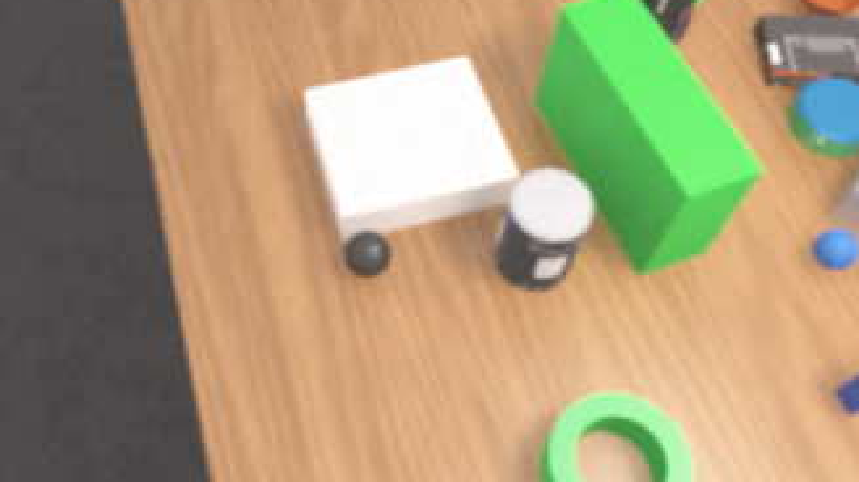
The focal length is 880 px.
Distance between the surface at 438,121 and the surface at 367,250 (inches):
6.3
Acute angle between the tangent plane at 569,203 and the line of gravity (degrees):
90
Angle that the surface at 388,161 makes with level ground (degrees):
0
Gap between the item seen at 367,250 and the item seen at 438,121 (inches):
0.3
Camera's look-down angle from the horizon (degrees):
61
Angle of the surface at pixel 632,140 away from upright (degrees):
1
